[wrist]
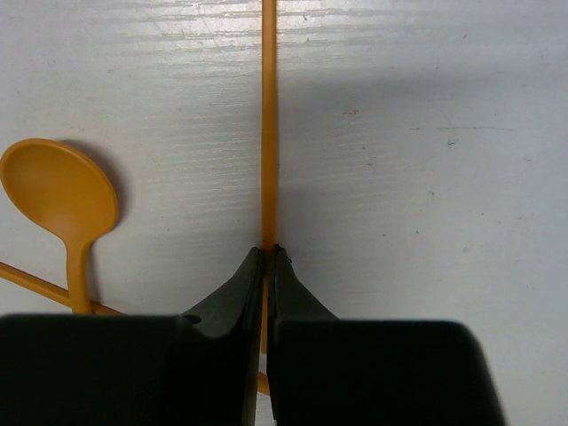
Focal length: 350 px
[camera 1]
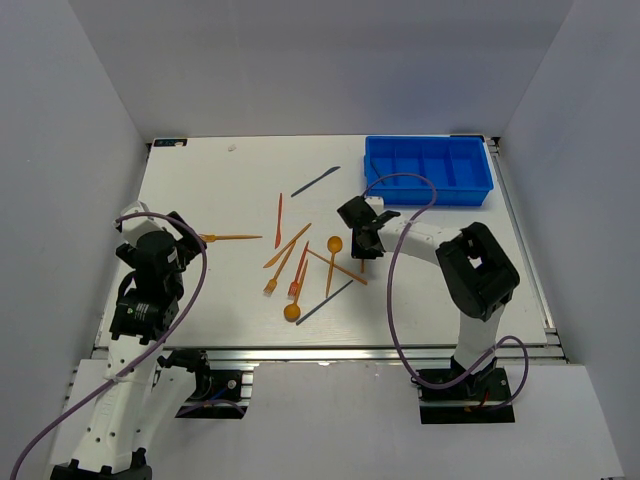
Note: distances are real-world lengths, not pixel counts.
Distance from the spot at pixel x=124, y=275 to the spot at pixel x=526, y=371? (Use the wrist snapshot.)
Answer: The real-world distance between the spot at pixel x=526, y=371 and the spot at pixel x=124, y=275 is approximately 204 mm.
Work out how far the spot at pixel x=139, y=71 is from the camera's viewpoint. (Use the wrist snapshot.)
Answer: The distance from the camera to the spot at pixel x=139, y=71 is 122 mm.
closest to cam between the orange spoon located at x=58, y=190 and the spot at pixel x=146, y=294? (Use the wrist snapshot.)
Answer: Comparing how far the orange spoon located at x=58, y=190 and the spot at pixel x=146, y=294 are from the camera, the nearer is the orange spoon located at x=58, y=190.
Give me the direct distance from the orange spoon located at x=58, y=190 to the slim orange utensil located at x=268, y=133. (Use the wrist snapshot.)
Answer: The distance separating the orange spoon located at x=58, y=190 and the slim orange utensil located at x=268, y=133 is roughly 84 mm.
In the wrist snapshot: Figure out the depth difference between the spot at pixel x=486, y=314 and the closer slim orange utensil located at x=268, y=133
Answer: The depth of the spot at pixel x=486, y=314 exceeds that of the slim orange utensil located at x=268, y=133 by 32 mm.
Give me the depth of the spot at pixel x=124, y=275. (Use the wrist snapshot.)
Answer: The spot at pixel x=124, y=275 is at a depth of 154 mm.
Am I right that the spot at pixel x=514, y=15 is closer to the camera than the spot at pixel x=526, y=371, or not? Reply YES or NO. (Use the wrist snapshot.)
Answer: YES
